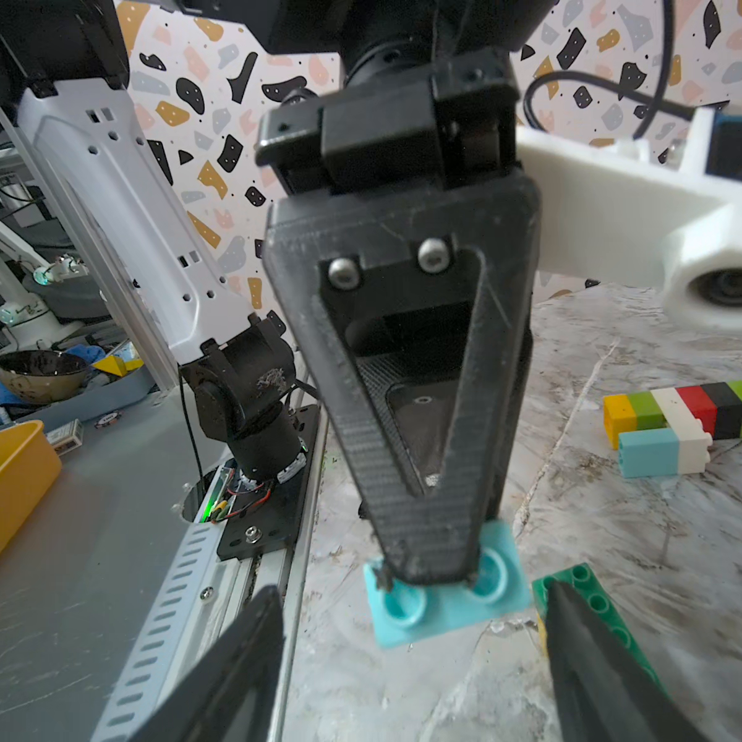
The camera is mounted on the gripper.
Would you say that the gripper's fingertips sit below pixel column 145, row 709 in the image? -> no
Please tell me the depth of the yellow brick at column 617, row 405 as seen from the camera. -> about 35.3cm
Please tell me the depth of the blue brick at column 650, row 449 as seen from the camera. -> about 31.3cm
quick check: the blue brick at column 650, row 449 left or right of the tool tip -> right
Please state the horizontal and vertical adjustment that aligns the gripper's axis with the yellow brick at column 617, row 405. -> right by 16.8cm; down by 9.6cm
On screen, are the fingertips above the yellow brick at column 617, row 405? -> no
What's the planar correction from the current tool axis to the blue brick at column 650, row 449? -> right by 17.3cm; down by 10.2cm
